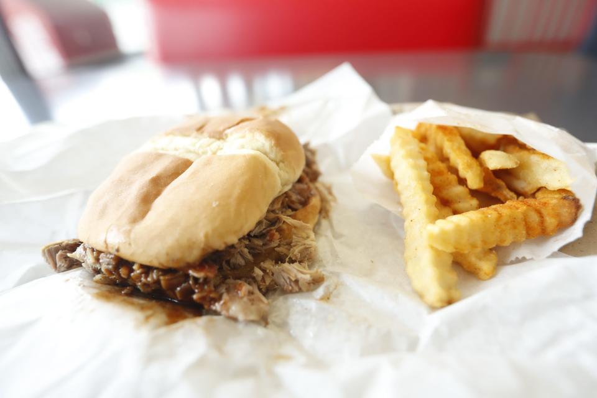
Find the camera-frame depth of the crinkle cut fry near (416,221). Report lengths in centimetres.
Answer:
Approximately 17.6 cm.
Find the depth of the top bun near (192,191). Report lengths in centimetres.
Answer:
Approximately 17.2 cm.
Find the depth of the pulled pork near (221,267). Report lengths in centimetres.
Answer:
Approximately 17.5 cm.
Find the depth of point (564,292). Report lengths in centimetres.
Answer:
Approximately 15.2 cm.
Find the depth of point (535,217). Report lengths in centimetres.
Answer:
Approximately 16.9 cm.
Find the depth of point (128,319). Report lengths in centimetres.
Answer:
Approximately 15.6 cm.
